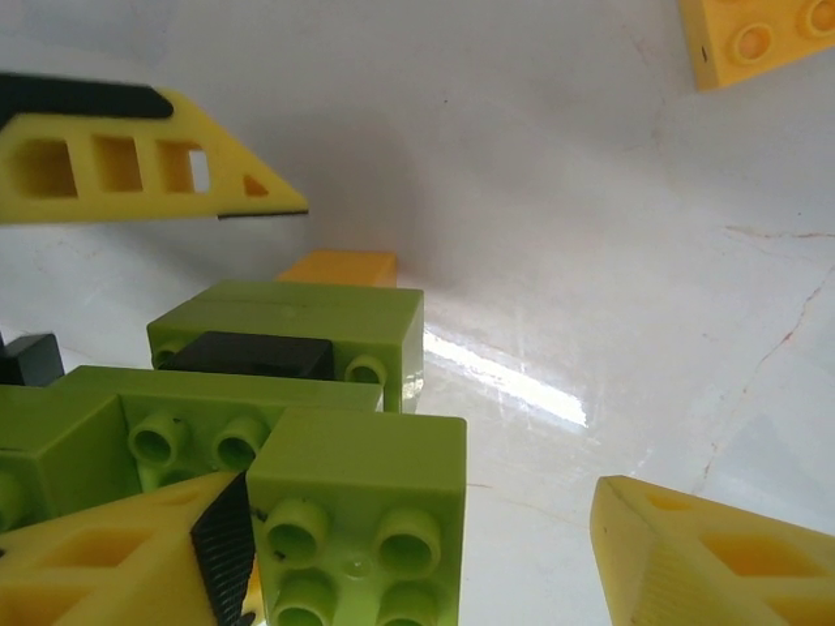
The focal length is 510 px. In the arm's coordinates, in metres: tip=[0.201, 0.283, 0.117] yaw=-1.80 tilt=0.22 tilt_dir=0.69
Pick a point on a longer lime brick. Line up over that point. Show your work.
Longer lime brick: pixel (358, 492)
Where the gripper would land: (422, 496)
Error right in the image ≈ -0.006 m
Error up in the image ≈ 0.015 m
Image right, in the arm's axes = (cos(yaw), sin(yaw)) = (cos(-1.80), sin(-1.80)) = (-0.227, -0.974)
Image up, in the arm's axes = (-sin(yaw), cos(yaw)) = (0.974, -0.227)
Move = error right · image right + error up · image up = -0.006 · (-0.227, -0.974) + 0.015 · (0.974, -0.227) = (0.016, 0.002) m
Goal = tip + move = (0.201, 0.283) + (0.016, 0.002) = (0.217, 0.285) m
Length of the move = √(0.016² + 0.002²) = 0.016 m
Already lined up (within 0.02 m)? 0.016 < 0.02, so yes
